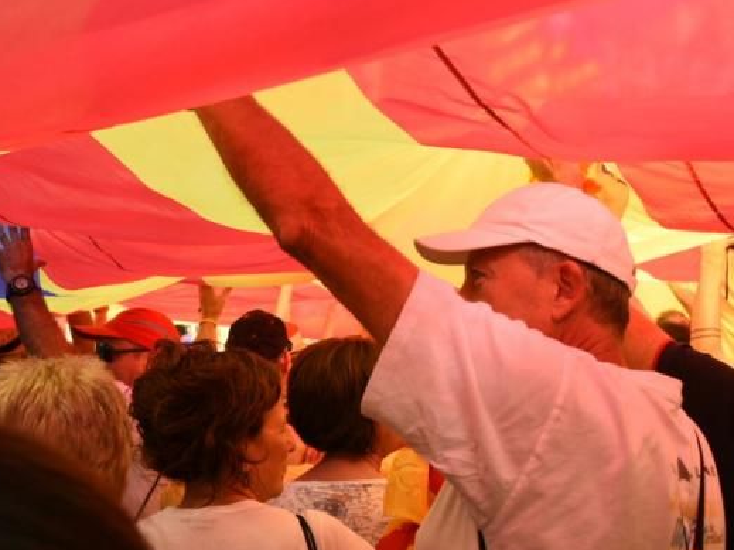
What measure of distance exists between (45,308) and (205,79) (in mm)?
2388

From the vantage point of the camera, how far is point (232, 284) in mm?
6981

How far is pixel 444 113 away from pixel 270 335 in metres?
2.00

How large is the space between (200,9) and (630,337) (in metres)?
1.18

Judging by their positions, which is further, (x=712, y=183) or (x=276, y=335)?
(x=276, y=335)

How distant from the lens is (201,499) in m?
3.00

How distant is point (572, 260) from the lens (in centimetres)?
228

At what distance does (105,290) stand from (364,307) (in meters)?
6.01

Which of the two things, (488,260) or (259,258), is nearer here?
(488,260)

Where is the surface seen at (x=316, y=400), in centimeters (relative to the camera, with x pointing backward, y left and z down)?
(-353, 13, 31)

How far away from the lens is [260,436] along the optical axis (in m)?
3.06

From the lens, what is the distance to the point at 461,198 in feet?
16.3

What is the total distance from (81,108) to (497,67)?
0.87m

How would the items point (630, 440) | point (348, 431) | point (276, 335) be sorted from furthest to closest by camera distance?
point (276, 335), point (348, 431), point (630, 440)

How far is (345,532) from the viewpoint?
3.03 meters

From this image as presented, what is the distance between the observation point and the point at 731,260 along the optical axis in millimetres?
4843

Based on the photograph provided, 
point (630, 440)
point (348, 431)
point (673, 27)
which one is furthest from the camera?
point (348, 431)

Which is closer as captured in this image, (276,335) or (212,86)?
(212,86)

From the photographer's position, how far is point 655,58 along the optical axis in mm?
2620

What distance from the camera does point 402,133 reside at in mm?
3907

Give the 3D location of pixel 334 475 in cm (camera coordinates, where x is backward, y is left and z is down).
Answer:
(-348, 8, 49)

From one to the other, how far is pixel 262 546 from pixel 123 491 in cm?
52

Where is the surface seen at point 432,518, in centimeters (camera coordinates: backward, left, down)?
(-209, -9, 36)
